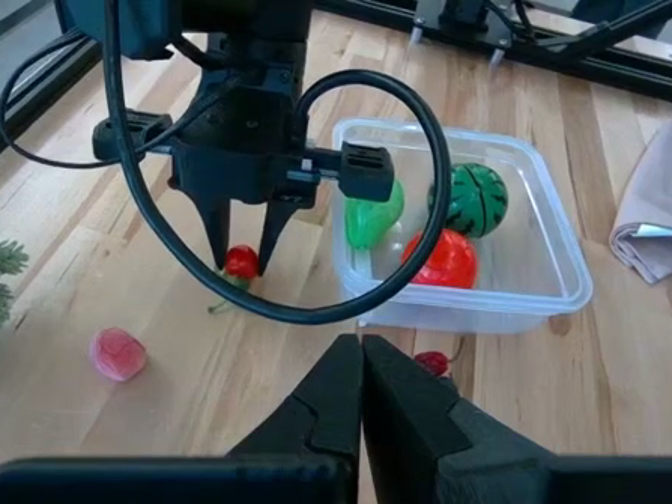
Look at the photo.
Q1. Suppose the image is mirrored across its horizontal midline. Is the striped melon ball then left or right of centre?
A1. right

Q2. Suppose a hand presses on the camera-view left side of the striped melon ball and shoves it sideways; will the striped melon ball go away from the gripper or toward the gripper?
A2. away from the gripper

